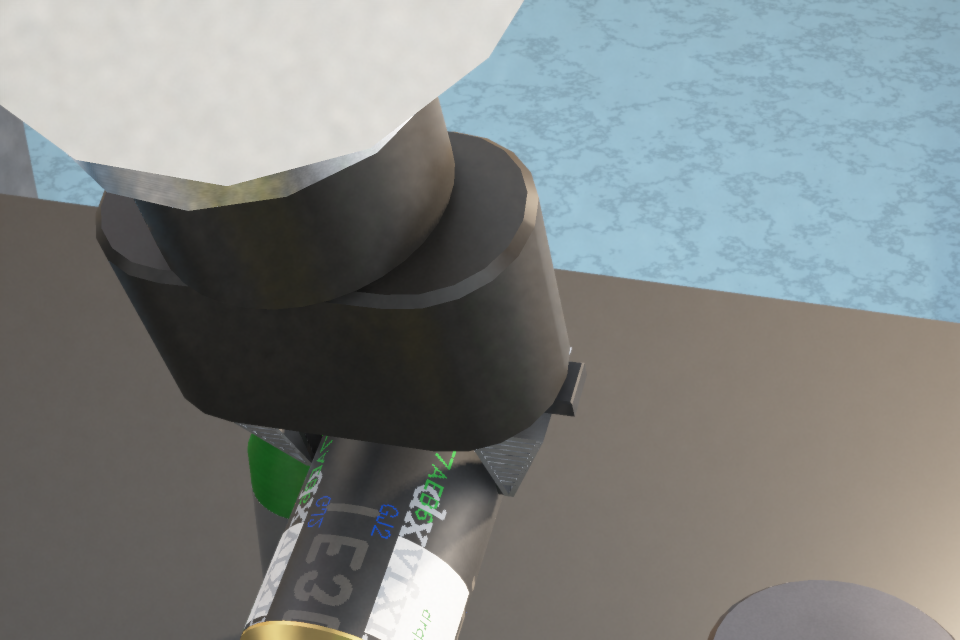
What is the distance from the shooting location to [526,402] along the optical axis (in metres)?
0.345

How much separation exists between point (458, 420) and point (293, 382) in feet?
0.129

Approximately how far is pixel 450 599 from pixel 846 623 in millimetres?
128

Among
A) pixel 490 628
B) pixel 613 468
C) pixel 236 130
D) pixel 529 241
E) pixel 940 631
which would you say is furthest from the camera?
pixel 613 468

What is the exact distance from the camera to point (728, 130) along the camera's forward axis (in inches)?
107.47

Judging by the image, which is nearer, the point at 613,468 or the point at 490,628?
the point at 490,628

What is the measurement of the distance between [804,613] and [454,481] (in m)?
0.121

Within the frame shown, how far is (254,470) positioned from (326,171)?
0.266 metres

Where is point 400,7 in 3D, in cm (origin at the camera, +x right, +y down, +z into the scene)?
(-1.2, -4.8, 23.0)

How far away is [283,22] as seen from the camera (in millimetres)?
221

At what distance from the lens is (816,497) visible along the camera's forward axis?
0.668 meters

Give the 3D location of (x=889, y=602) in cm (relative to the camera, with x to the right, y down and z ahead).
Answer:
(12.1, 8.4, 44.3)

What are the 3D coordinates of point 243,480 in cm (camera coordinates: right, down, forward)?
(-10.8, 7.3, 68.2)

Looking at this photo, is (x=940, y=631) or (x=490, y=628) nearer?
(x=940, y=631)

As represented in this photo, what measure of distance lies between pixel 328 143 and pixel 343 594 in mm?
162

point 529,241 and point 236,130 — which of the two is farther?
point 529,241

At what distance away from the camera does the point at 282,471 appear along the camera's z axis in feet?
1.683

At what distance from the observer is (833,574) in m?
0.627

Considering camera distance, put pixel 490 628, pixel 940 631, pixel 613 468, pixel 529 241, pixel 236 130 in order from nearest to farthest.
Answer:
pixel 236 130 → pixel 529 241 → pixel 940 631 → pixel 490 628 → pixel 613 468

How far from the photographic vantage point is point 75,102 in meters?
0.211

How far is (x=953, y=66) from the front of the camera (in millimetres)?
2954

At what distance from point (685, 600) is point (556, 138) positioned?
2142mm

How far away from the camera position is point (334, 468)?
39.3 cm
